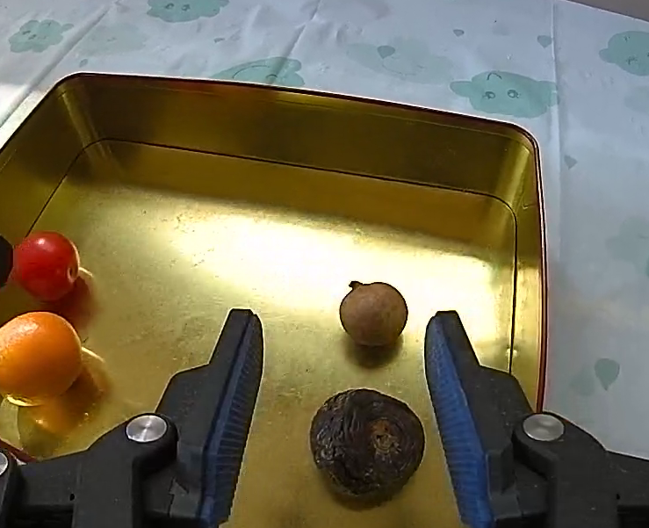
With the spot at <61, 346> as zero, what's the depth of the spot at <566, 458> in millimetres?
-119 mm
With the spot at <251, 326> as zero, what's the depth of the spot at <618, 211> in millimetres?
132 mm
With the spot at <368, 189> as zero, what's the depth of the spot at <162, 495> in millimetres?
-186 mm
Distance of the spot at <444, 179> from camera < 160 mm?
nope
